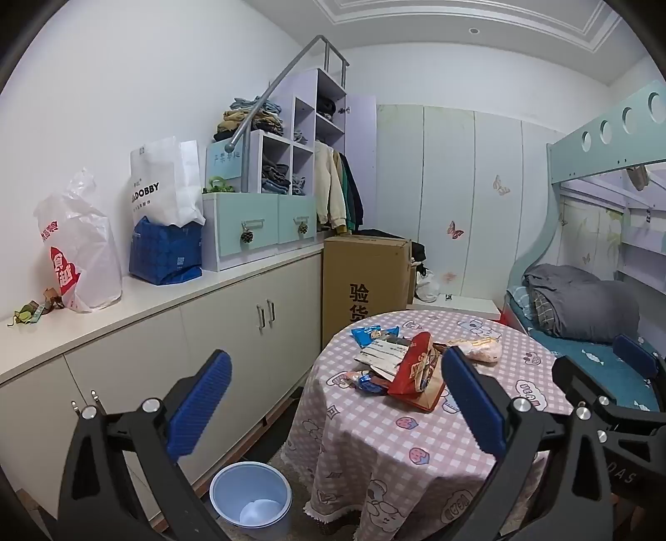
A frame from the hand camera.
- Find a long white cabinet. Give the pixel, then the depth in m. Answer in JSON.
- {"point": [125, 333], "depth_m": 0.45}
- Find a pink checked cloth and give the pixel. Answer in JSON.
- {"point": [416, 450]}
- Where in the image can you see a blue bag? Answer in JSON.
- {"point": [166, 254]}
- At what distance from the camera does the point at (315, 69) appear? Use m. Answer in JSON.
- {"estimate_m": 1.24}
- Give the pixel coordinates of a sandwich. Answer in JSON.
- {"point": null}
